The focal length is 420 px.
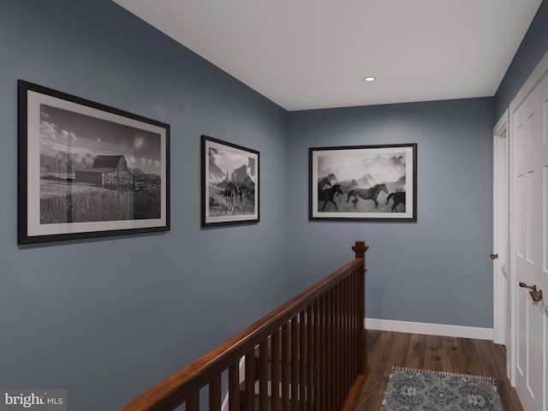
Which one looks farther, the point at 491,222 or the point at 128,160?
the point at 491,222

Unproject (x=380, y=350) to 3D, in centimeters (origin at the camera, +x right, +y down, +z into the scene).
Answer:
(98, 134, 390)

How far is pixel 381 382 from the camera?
10.6 feet

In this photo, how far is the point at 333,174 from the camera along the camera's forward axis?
4707mm

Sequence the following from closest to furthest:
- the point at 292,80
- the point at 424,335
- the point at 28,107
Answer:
1. the point at 28,107
2. the point at 292,80
3. the point at 424,335

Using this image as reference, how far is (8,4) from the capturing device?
66.9 inches

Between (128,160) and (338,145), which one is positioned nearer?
(128,160)

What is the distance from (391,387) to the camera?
3117 mm

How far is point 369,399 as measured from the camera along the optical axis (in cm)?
295

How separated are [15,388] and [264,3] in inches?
84.2

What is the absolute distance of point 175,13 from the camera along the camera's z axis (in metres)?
2.39

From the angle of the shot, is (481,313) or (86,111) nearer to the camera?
(86,111)

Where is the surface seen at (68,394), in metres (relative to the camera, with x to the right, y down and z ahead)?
(-0.95, 0.87, 1.96)

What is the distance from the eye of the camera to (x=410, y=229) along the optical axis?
4426mm

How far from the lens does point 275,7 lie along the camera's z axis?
2293mm

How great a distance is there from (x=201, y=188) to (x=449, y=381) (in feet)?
7.71

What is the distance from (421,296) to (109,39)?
12.2 ft

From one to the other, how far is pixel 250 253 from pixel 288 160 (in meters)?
1.42

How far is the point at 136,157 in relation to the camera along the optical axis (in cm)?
242

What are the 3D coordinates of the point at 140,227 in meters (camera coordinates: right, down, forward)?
(-0.77, 0.13, 2.45)

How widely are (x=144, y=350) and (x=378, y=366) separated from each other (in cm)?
199

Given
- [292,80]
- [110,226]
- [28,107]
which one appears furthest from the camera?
[292,80]

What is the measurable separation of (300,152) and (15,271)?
11.5ft
